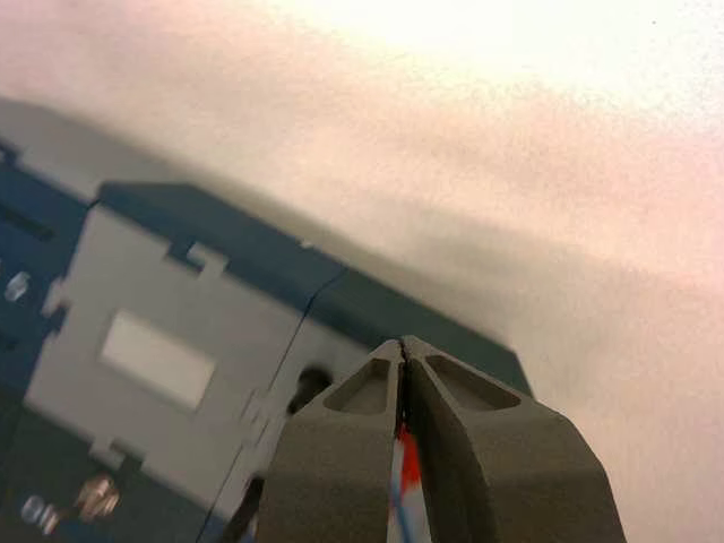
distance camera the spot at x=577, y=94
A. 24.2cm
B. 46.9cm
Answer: A
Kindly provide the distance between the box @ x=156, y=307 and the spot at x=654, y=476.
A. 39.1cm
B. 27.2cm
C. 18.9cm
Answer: B
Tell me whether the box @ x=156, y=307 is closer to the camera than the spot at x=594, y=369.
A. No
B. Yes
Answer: B
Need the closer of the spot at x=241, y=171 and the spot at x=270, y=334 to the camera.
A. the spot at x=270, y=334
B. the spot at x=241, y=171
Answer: A
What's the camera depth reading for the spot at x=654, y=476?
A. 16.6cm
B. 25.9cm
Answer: B
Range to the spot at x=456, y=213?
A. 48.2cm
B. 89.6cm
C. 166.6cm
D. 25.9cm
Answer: D
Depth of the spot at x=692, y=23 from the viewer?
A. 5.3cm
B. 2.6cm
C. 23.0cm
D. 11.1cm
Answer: C
